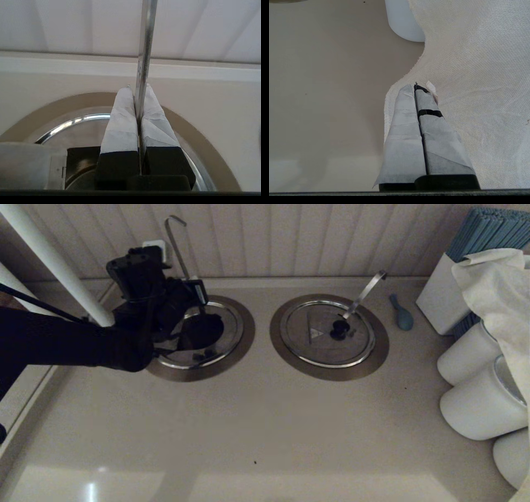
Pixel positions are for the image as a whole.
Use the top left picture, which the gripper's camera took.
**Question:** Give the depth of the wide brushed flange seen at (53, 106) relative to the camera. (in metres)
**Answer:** 0.251 m.

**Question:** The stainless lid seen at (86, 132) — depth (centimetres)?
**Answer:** 23.2 cm.

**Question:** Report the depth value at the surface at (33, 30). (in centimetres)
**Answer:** 26.7 cm.

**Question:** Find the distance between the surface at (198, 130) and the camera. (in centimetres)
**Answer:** 25.7 cm.

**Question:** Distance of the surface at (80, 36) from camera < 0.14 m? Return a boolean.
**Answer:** False

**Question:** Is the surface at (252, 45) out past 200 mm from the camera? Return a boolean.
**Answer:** True

